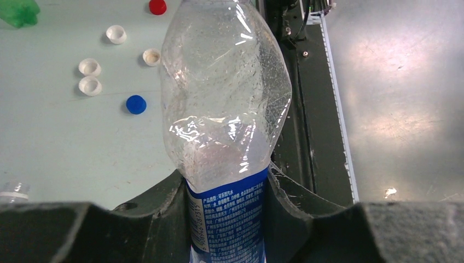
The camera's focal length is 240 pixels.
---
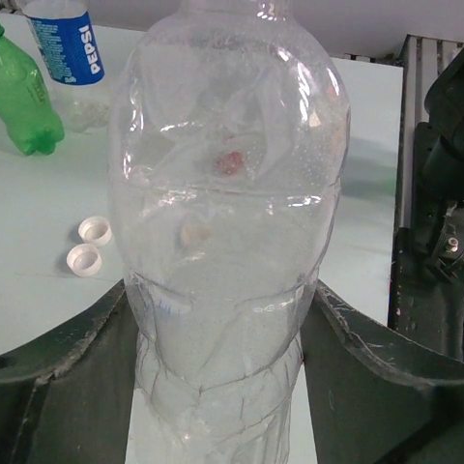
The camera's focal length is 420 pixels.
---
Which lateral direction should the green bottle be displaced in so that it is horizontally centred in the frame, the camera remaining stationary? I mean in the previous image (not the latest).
right

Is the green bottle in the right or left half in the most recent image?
left

